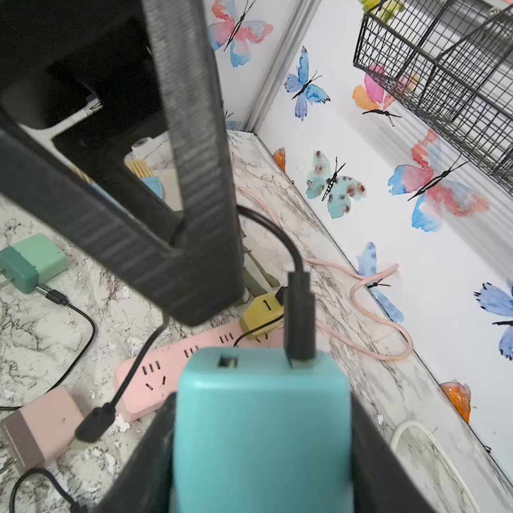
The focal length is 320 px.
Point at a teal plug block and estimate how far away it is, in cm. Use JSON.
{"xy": [31, 262], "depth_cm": 31.1}
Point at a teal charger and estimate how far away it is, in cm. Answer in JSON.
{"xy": [265, 420], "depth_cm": 7.4}
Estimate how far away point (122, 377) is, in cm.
28.2
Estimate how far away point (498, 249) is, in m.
0.453
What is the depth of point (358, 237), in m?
0.616
